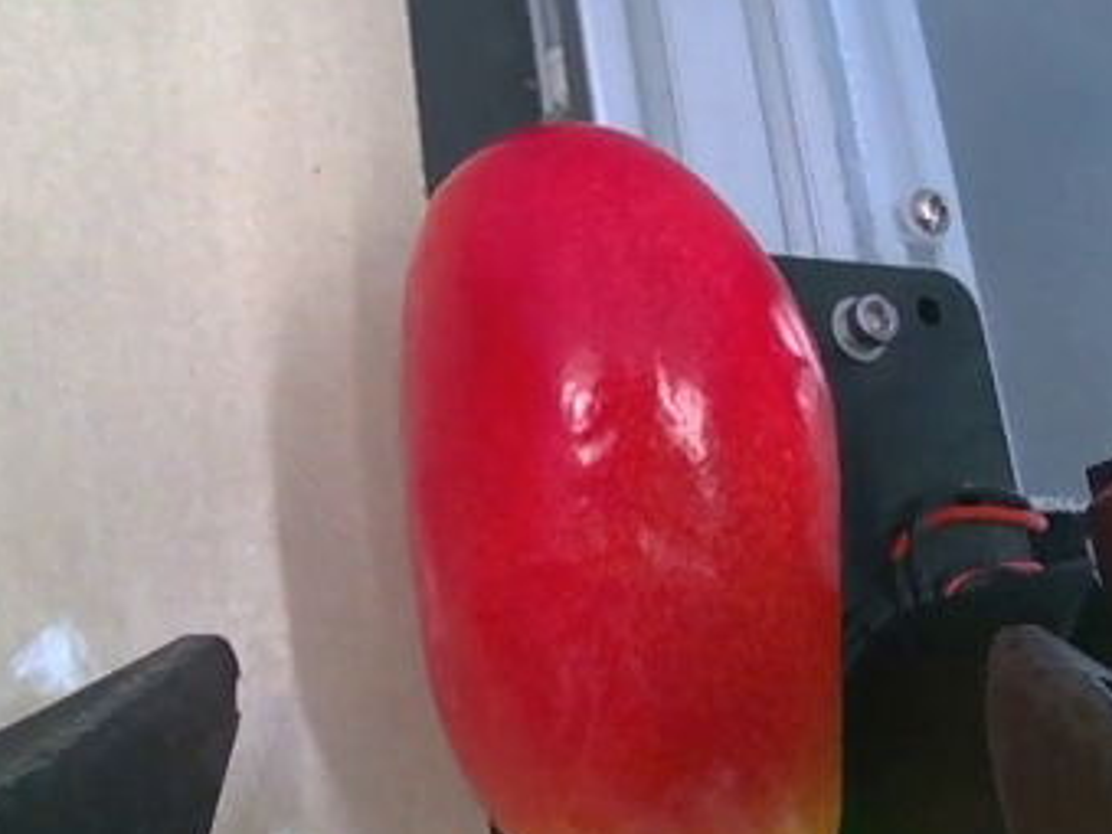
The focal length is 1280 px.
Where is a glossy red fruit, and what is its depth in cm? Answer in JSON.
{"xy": [619, 417], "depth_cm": 15.9}
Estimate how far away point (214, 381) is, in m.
0.193
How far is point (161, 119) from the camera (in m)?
0.200
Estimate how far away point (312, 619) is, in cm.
19.1
